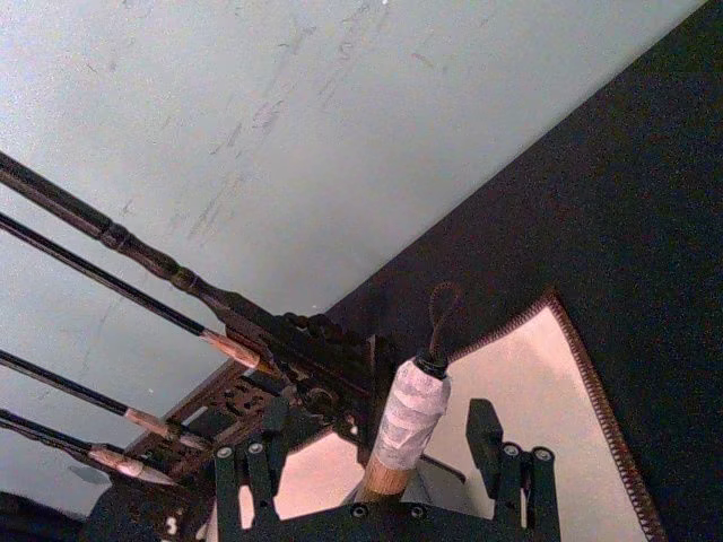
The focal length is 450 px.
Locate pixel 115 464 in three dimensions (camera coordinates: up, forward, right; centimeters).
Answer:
(-16.1, 36.7, -20.2)

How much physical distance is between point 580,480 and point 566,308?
8.8cm

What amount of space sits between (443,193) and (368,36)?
0.14 m

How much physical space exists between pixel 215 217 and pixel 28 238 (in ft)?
0.66

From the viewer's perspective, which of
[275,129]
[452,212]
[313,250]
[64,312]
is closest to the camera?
[275,129]

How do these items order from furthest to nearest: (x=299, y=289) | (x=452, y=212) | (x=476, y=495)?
(x=299, y=289) > (x=452, y=212) > (x=476, y=495)

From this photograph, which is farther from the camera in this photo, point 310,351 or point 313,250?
point 313,250

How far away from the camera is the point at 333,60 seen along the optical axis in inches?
12.57

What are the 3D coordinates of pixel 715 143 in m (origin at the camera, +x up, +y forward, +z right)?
(0.064, 0.222, 0.179)

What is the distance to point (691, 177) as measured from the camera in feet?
0.73

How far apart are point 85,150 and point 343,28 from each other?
0.24 m

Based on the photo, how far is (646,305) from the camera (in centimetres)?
20.5

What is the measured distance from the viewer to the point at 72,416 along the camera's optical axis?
2.171 feet

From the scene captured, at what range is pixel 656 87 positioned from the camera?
273 millimetres

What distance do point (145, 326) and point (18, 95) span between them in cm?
26.9

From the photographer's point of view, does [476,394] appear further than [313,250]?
No

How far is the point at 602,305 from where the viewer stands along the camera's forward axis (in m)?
0.22

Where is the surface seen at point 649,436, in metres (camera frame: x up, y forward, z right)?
(-0.066, 0.175, 0.115)

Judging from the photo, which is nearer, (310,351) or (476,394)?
(476,394)

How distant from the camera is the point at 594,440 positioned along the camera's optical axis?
0.619 feet

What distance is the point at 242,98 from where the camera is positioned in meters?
0.34

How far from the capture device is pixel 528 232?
0.30m

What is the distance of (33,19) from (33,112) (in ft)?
0.24
